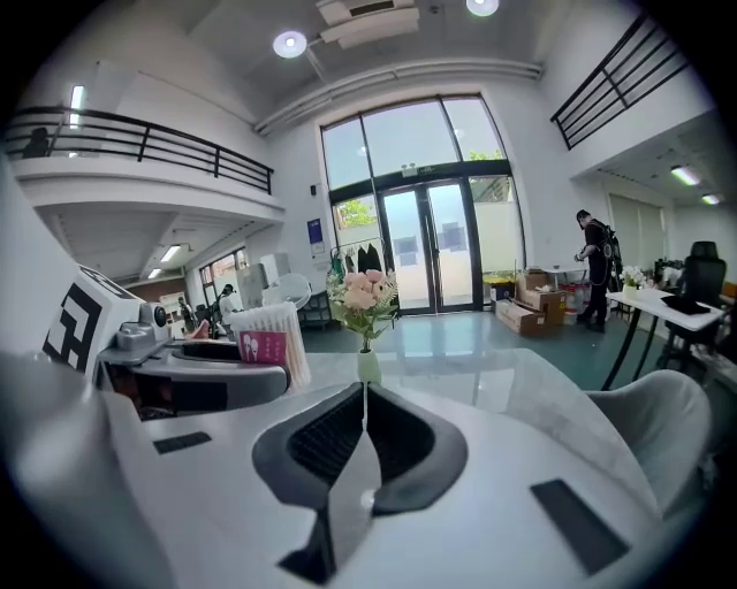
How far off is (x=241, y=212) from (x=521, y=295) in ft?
15.024

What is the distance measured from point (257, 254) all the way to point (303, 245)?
4.380 feet

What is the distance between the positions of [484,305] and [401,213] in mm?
2199

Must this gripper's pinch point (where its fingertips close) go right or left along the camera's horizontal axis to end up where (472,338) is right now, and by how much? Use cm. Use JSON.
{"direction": "right", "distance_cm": 133.4}

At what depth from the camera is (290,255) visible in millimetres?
3289

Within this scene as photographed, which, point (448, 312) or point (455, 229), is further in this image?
point (448, 312)

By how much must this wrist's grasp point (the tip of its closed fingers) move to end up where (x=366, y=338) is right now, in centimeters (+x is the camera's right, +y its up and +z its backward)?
(0.5, -3.8, -28.7)

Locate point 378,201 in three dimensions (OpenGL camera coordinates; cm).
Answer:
(19.1, 174.3, -286.9)

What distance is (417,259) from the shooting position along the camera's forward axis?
2.948 m

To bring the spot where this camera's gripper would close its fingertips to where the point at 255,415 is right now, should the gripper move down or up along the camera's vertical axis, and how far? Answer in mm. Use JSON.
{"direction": "down", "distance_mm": 254}

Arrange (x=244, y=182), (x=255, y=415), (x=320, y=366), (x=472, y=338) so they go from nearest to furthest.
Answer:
(x=255, y=415), (x=320, y=366), (x=472, y=338), (x=244, y=182)

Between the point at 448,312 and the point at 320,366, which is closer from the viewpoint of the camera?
the point at 320,366

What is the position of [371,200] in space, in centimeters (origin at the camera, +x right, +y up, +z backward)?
(6.9, 180.2, -292.7)

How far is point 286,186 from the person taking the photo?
3008mm

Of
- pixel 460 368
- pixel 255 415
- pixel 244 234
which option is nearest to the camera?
pixel 255 415

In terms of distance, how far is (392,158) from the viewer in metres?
2.657

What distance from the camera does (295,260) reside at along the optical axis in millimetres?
3281

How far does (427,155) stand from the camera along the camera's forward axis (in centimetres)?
249.4

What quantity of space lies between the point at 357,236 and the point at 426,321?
1974 mm

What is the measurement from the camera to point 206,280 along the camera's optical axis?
4.590 meters

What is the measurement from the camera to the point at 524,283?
2.049m

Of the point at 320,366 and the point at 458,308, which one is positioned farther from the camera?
the point at 458,308

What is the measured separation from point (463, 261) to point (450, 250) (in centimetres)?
29.7

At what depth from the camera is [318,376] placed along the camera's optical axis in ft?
1.742

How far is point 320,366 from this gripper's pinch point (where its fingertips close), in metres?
0.549

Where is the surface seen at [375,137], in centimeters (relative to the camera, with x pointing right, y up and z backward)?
(16.1, 311.4, -262.7)

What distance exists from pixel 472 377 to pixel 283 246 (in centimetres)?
374.8
